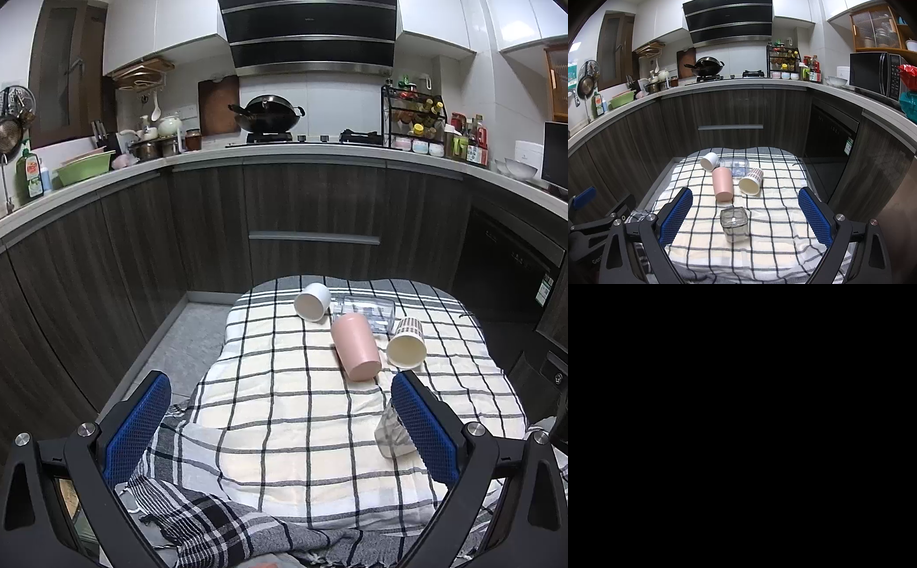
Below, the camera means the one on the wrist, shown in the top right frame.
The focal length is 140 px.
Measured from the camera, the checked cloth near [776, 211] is 15.0 inches away.
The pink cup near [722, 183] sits 17.0 inches from the camera.
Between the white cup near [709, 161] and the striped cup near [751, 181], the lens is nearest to the striped cup.
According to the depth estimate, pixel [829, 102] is 27.5 inches from the camera.
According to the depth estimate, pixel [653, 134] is 43.1 inches from the camera.
